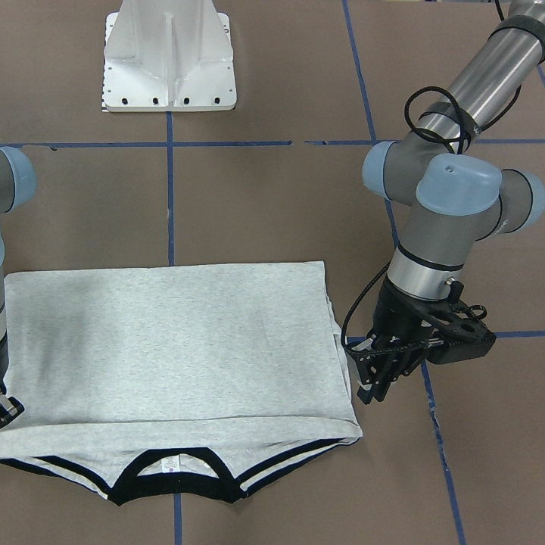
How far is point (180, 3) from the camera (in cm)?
89.7
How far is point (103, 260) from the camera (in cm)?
88.9
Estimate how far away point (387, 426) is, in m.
0.79
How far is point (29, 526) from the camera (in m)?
0.72
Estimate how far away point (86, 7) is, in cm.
113.2
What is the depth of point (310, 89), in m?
1.07
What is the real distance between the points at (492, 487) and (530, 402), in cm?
15.5
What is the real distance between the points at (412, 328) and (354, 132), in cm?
54.9
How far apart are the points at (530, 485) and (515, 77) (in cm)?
58.4
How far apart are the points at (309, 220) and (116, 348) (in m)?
0.41
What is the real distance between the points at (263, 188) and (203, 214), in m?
0.12
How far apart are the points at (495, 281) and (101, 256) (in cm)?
68.7
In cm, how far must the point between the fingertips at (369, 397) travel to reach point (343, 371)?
9.4
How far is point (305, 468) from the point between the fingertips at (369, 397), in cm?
14.7
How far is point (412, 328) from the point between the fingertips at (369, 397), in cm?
14.8
